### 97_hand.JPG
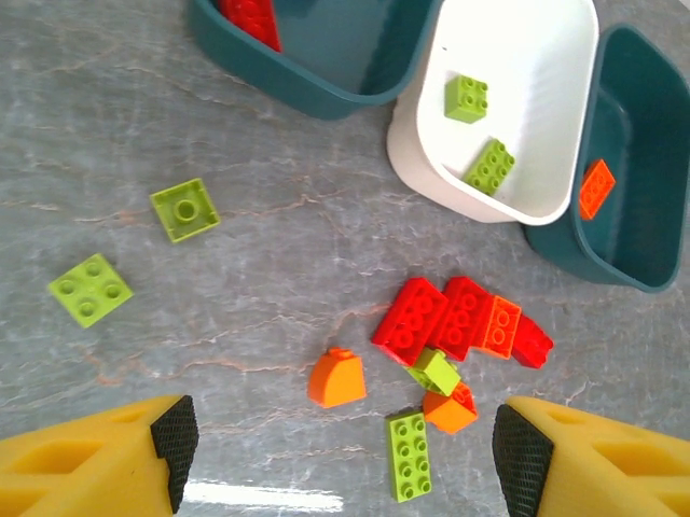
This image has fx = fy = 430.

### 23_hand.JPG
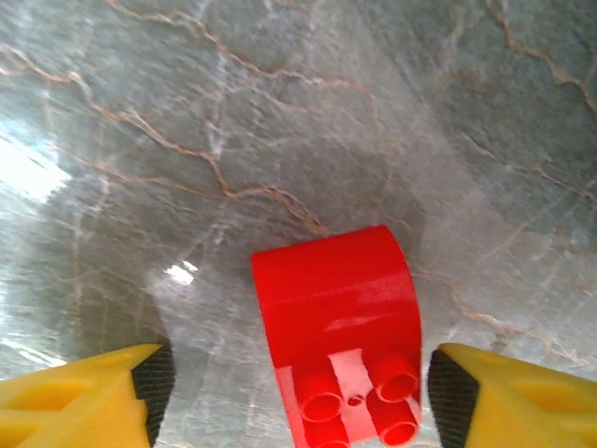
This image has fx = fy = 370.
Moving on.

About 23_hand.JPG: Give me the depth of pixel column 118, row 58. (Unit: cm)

6.1 centimetres

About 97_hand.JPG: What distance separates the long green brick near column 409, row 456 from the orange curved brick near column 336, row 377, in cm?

10.1 centimetres

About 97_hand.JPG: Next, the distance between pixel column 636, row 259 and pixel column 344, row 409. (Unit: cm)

34.8 centimetres

